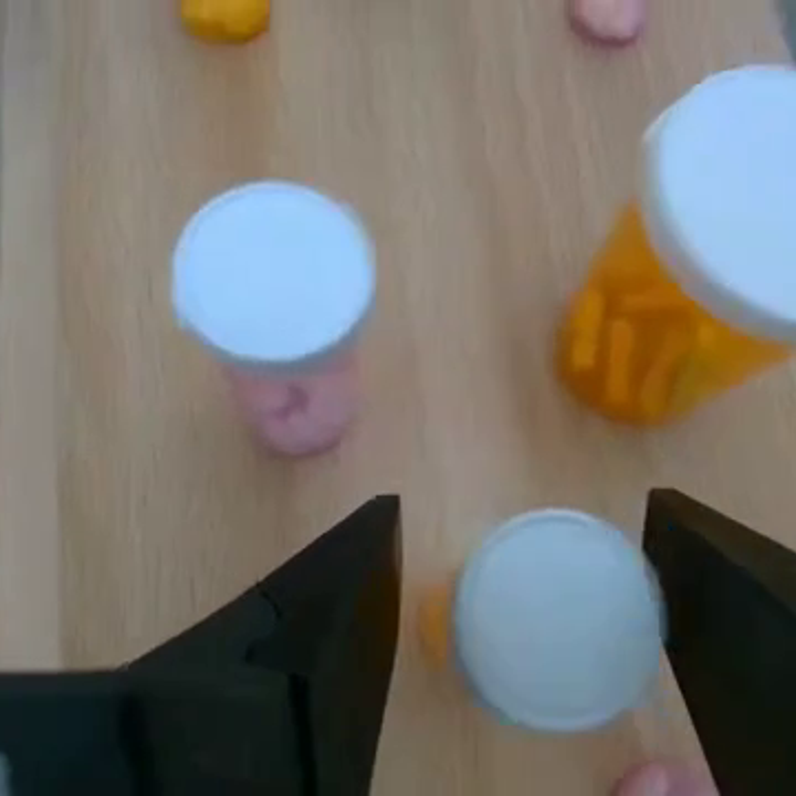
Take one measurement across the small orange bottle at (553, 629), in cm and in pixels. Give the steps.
Real size ≈ 2.6 cm
Edge pixels: (481, 702), (636, 547)
Size in the image = √((636 - 481)² + (702 - 547)²) = 219 px
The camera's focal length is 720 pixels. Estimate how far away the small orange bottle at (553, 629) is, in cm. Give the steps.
Depth = focal length × real size / size in the image = 720 × 2.6 / 219 = 8.5 cm
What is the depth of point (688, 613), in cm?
8.7
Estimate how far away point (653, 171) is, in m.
0.107
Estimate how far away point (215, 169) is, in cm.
16.3
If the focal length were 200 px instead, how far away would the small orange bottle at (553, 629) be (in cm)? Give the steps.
Depth = focal length × real size / size in the image = 200 × 2.6 / 219 = 2.4 cm
